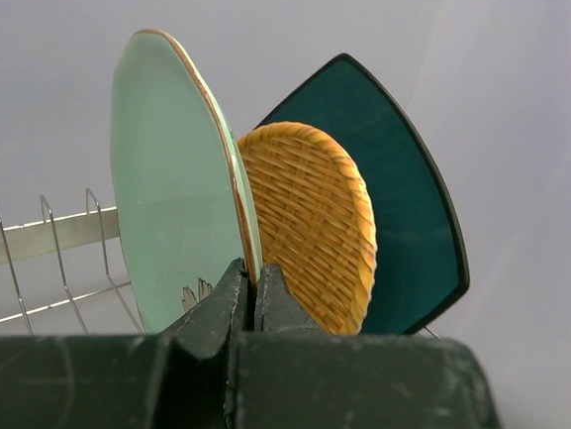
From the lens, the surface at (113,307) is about 46 centimeters away.
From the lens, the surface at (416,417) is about 3 centimeters away.
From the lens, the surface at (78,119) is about 34 centimeters away.
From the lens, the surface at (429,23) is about 59 centimeters away.
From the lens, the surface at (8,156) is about 31 centimeters away.
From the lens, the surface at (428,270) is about 21 centimeters away.
